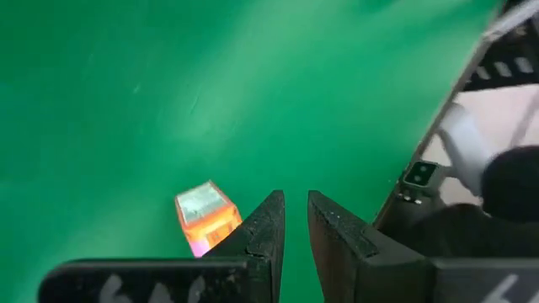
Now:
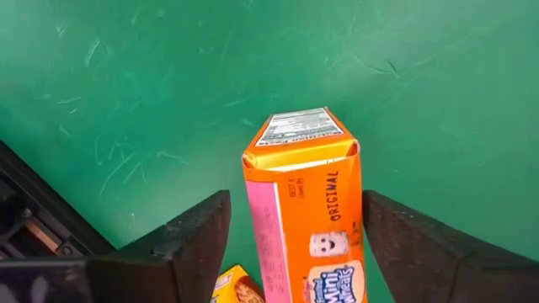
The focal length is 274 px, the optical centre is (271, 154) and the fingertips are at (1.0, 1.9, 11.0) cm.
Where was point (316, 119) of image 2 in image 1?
[209, 195]
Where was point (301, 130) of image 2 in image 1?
[204, 205]
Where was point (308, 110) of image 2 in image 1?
[199, 187]
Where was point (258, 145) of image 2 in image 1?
[186, 222]
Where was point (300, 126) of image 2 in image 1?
[201, 203]
